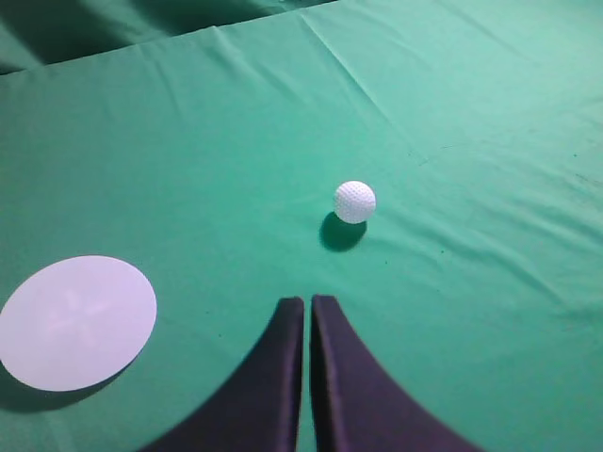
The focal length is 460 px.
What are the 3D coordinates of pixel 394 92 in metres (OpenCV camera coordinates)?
(0.116, -0.147, 0.581)

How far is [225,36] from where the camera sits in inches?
26.59

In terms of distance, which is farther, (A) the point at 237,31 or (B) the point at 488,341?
(A) the point at 237,31

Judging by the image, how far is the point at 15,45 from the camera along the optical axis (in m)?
0.620

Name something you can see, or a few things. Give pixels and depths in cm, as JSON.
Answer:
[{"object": "flat white plate", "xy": [75, 322], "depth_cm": 37.4}]

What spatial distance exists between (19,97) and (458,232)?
547 millimetres

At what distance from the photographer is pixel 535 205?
1.493 feet

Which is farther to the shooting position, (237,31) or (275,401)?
(237,31)

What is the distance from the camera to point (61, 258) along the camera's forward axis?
1.392 ft

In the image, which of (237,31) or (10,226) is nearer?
(10,226)

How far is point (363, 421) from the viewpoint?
67mm

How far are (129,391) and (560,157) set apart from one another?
470mm

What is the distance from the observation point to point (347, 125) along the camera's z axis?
1.774 feet

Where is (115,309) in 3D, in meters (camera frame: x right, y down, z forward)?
(-0.153, 0.082, 0.384)

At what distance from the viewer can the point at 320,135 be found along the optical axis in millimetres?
531

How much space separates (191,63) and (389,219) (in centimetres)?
36.4

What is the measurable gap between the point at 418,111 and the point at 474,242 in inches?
7.70

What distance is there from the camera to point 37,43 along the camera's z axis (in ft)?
2.087
